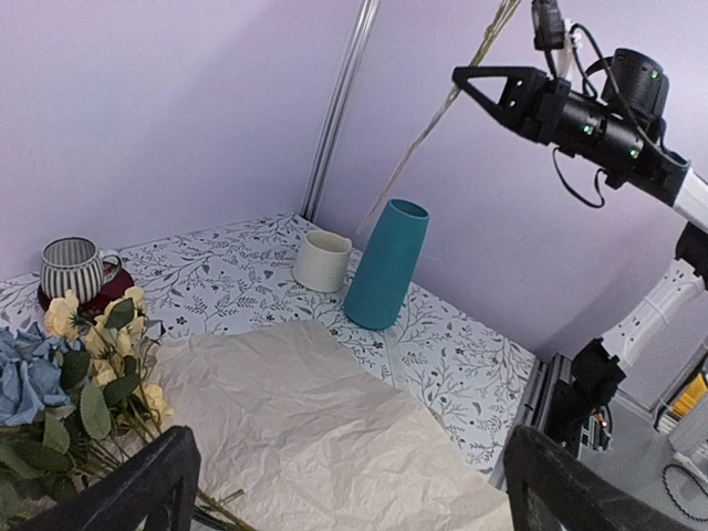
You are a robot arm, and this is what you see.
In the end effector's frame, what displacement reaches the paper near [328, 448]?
Left 27 millimeters, down 269 millimeters, forward 196 millimeters.

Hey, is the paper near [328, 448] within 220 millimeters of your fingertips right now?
No.

